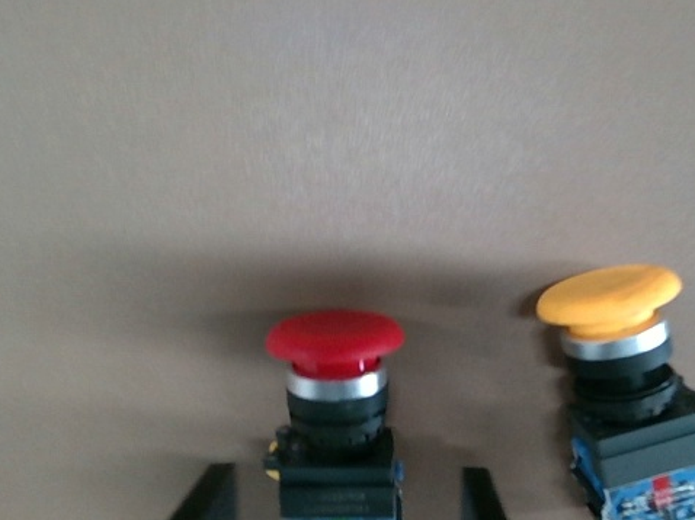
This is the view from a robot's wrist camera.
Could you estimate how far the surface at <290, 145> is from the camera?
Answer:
17.6 cm
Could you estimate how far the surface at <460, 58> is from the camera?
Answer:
17.1 cm
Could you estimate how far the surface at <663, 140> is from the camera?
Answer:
16.8 cm
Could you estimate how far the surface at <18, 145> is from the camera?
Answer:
18.1 cm
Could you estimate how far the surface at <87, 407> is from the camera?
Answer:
18.6 cm
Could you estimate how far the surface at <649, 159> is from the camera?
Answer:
16.9 cm
